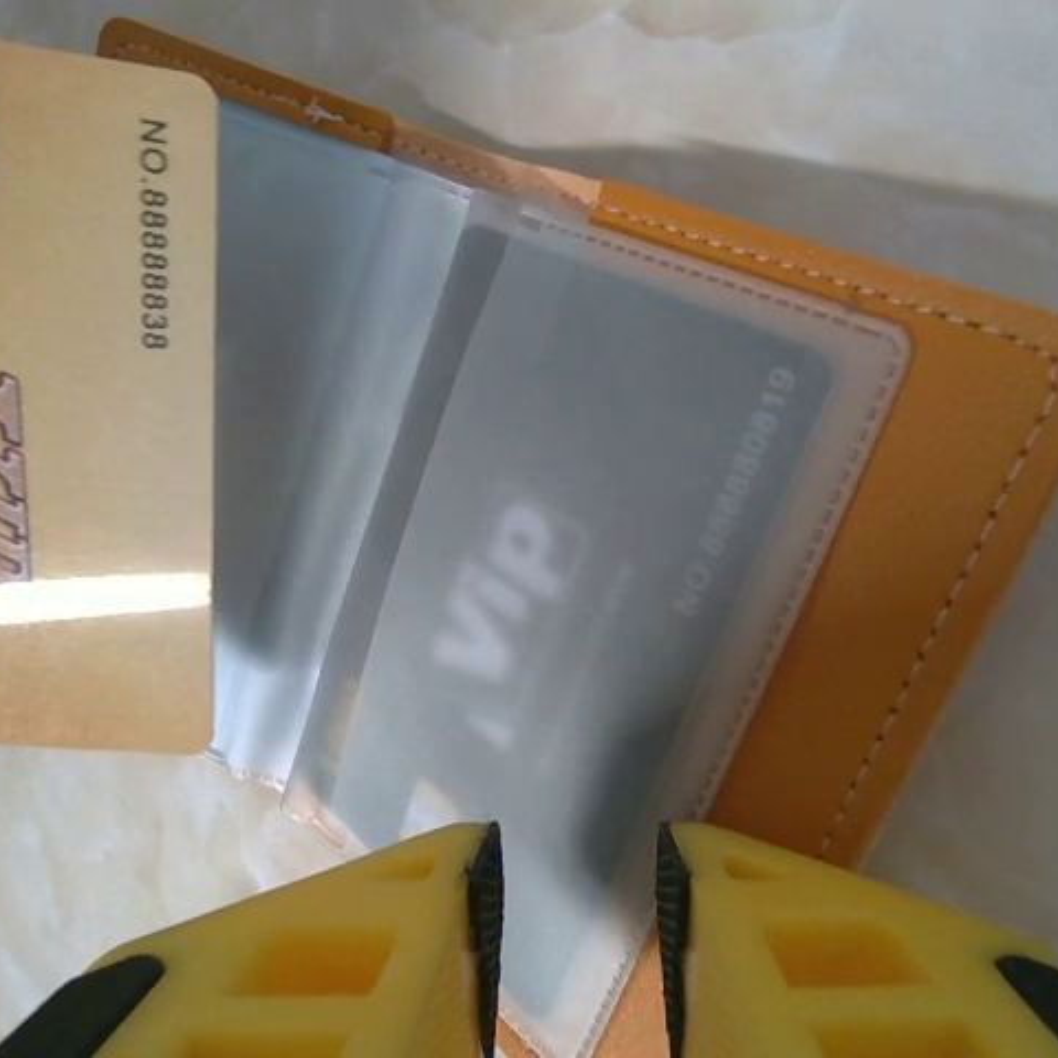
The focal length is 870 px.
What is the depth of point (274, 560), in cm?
12.9
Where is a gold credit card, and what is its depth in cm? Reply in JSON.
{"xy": [42, 181], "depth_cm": 9.4}
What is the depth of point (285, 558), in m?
0.128
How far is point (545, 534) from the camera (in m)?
0.105
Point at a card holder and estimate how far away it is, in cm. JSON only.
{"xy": [935, 430], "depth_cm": 8.2}
